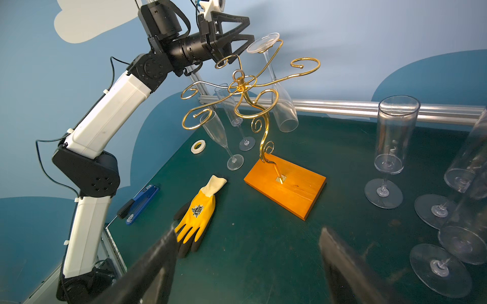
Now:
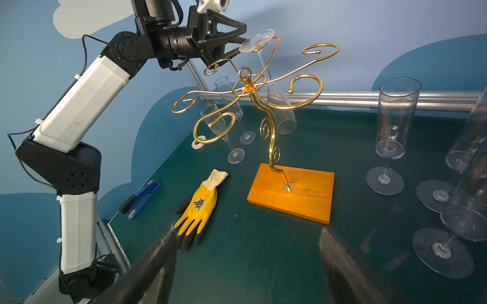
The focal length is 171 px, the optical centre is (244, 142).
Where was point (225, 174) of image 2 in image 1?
[224, 181]
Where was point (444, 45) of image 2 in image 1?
[445, 59]
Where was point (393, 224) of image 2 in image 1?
[391, 239]
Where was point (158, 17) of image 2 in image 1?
moved
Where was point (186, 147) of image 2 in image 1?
[185, 151]
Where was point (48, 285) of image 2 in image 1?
[45, 289]
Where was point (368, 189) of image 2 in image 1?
[366, 201]
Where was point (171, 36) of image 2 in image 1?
moved
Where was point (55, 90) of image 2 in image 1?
[55, 94]
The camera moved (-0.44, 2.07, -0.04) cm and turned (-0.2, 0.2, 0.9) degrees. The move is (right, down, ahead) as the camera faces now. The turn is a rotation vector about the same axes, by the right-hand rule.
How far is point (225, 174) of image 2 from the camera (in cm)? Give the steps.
Same point in image 1: (224, 181)
Lens distortion: small
With the camera's turn undone = (224, 181) rotated by (0.2, -0.2, -0.9) degrees = (224, 181)
Disparity in y = 181 − 174 = 7 px, too small to triangulate
Depth by eye ≈ 58.5 cm
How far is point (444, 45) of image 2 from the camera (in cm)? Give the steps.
Same point in image 1: (445, 59)
Lens distortion: small, but non-square pixels can throw off triangulation
Depth by eye ≈ 36.9 cm
